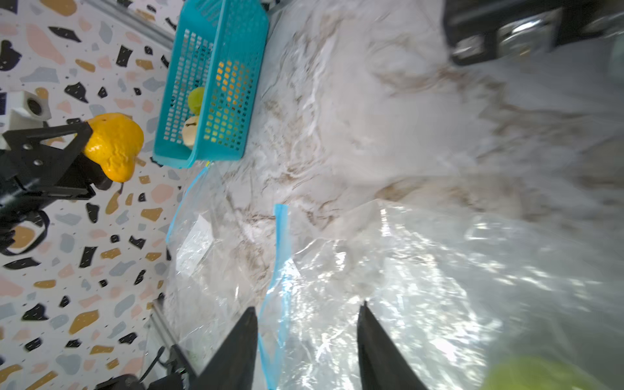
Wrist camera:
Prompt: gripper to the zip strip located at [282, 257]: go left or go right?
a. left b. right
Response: a

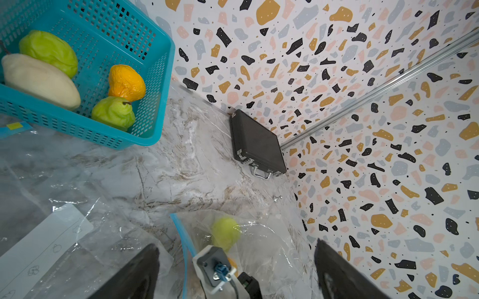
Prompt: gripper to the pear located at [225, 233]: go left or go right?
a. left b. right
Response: a

